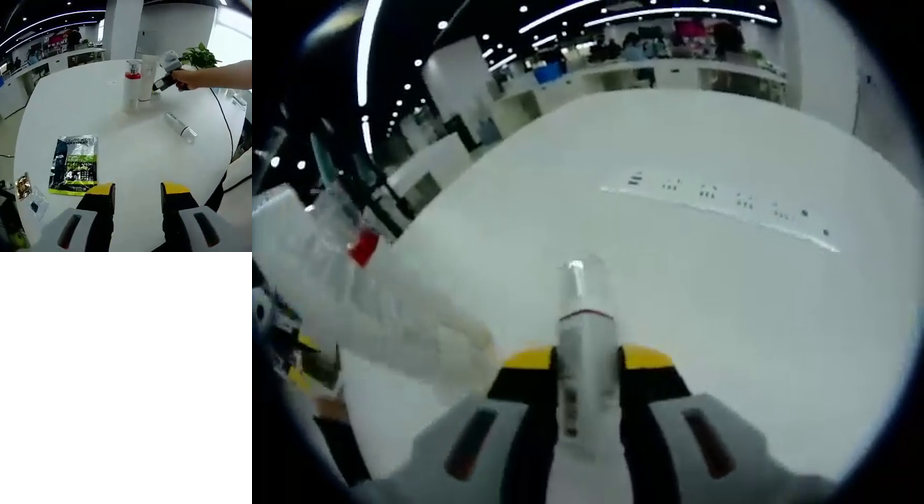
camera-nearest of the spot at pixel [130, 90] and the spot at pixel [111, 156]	The spot at pixel [111, 156]
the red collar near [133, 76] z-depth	28.0 cm
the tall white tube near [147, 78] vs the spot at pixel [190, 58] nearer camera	The tall white tube near [147, 78]
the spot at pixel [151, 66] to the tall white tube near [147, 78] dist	4.2 cm
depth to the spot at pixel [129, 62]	26.7 cm
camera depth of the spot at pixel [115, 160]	24.1 cm
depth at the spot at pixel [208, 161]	23.9 cm
